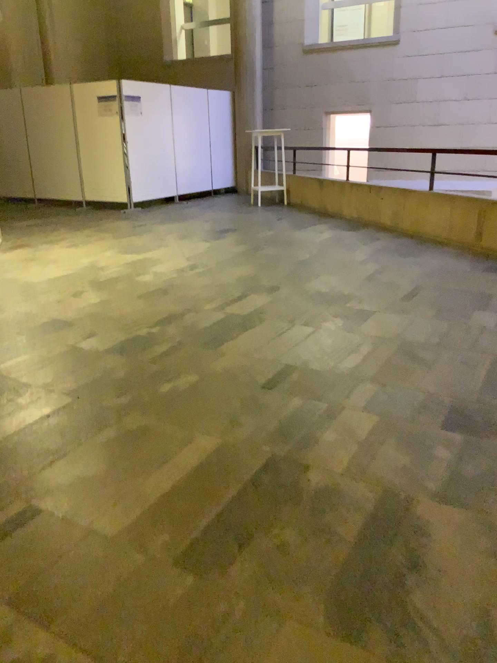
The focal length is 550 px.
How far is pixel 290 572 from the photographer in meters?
1.42

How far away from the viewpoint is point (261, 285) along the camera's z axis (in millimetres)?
4121

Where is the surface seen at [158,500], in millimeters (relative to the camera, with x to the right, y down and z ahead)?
(-280, 549, 1719)

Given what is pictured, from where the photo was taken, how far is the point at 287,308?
3.56 metres

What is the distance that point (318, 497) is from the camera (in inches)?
67.6

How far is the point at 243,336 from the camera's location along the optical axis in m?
3.07

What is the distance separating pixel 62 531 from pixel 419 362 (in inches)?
71.6

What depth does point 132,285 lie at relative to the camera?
4129 millimetres

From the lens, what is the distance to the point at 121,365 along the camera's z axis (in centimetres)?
271

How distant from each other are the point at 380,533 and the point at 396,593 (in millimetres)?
215

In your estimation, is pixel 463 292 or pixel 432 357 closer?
pixel 432 357

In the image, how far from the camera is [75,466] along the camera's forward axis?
190 cm

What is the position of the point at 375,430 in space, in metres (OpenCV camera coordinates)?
(0.49, 0.40, 2.10)

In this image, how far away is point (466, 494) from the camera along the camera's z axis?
1714 millimetres

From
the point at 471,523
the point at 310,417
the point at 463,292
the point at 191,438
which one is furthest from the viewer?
the point at 463,292

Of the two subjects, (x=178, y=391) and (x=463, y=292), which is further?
(x=463, y=292)

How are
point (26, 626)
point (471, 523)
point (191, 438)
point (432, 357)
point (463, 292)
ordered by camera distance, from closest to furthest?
point (26, 626) < point (471, 523) < point (191, 438) < point (432, 357) < point (463, 292)

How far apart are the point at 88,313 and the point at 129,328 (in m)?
0.44

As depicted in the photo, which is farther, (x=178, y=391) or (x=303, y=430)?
(x=178, y=391)

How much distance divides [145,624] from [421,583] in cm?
69

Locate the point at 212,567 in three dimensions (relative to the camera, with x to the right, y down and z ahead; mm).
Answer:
(-92, 636, 1440)

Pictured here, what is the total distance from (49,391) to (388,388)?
1509 millimetres

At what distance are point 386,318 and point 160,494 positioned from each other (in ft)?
6.69
